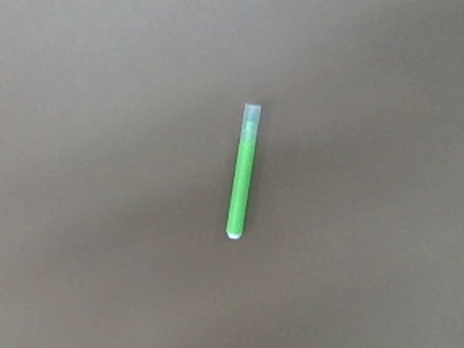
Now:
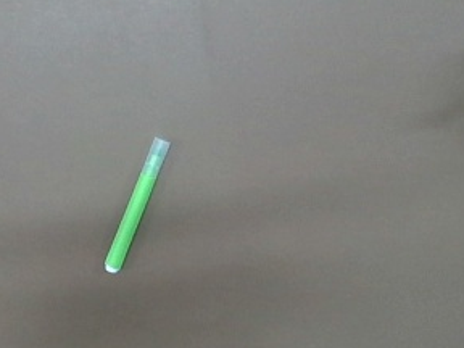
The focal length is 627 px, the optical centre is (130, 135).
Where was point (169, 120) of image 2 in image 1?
[254, 83]
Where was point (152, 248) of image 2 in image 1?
[266, 206]
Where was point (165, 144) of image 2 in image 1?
[256, 108]
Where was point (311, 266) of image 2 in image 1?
[424, 186]
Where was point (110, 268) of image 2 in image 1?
[232, 235]
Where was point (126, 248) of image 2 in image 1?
[243, 214]
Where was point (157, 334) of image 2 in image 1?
[289, 282]
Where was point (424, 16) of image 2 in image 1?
out of view
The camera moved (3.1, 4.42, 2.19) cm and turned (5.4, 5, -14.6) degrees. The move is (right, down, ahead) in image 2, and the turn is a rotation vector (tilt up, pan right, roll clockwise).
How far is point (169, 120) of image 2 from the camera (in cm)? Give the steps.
Match in image 1: (254, 83)
Lens distortion: small
Without the rotation = (254, 83) rotated by (-5.4, -5, 14.6) degrees = (200, 167)
Shift in y = 167 - 120 = 47 px
Pixels from centre = 167 - 135 = 32 px
Depth = (focal length * move down - pixels from centre * move ahead) / shift = (627 * 4.42 - 32 * 2.19) / 47 = (2771.34 - 70.08) / 47 = 2701.26 / 47 = 57.5 cm
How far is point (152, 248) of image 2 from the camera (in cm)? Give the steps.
Match in image 1: (266, 206)
Lens distortion: small
Without the rotation = (266, 206) rotated by (-5.4, -5, 14.6) degrees = (182, 290)
Shift in y = 290 - 248 = 42 px
Pixels from centre = 290 - 135 = 155 px
Depth = (focal length * move down - pixels from centre * move ahead) / shift = (627 * 4.42 - 155 * 2.19) / 42 = (2771.34 - 339.45) / 42 = 2431.89 / 42 = 57.9 cm
